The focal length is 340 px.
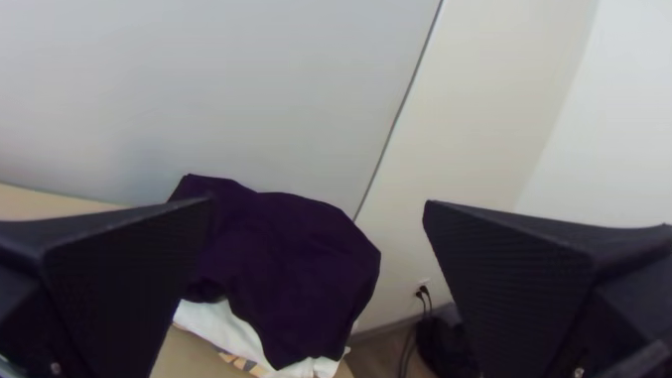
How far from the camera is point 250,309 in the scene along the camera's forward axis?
31.8 centimetres

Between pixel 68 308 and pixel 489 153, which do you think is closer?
pixel 68 308

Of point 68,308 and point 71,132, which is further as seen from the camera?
point 71,132

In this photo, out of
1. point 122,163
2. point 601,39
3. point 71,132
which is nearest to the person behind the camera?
point 71,132

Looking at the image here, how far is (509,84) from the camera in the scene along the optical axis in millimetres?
936

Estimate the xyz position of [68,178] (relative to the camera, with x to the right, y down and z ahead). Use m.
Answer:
(-0.489, 0.007, 0.490)

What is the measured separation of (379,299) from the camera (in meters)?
1.304

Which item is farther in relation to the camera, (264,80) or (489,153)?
(489,153)

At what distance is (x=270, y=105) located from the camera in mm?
617

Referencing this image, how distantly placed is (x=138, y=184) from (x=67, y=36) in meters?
0.304

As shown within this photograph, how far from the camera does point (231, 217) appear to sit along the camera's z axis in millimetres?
379

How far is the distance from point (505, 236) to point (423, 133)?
0.830 metres

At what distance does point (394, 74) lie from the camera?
71.1cm

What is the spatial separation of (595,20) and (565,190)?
0.762 metres

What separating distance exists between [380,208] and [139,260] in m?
0.904

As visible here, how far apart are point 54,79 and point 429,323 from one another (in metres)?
1.707

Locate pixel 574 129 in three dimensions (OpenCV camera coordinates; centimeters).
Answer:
(102.7, -20.0, 119.1)

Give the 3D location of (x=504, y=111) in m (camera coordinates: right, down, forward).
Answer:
(0.555, -0.230, 0.998)

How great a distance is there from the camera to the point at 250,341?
34.3 centimetres

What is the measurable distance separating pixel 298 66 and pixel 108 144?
38.0 cm

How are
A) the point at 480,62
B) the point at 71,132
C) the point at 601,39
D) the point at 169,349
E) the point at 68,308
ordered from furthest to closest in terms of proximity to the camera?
the point at 601,39 → the point at 480,62 → the point at 71,132 → the point at 169,349 → the point at 68,308

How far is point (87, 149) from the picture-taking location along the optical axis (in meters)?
0.485

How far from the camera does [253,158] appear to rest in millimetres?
665
